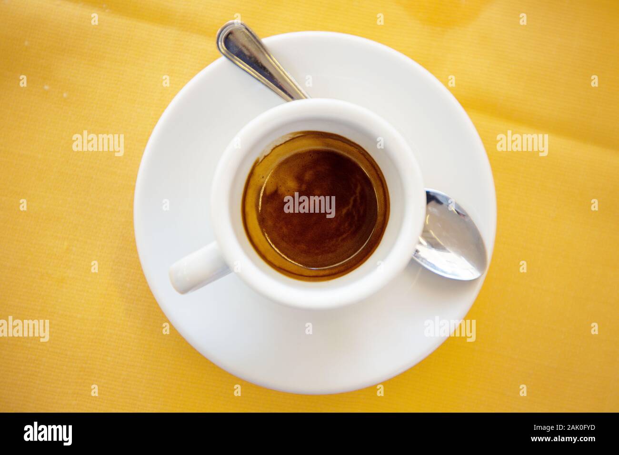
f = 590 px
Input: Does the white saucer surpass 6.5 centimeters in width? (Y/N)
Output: Y
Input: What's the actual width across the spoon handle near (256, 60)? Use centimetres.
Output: 1.0 centimeters
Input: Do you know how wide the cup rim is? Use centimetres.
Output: 6.3 centimeters
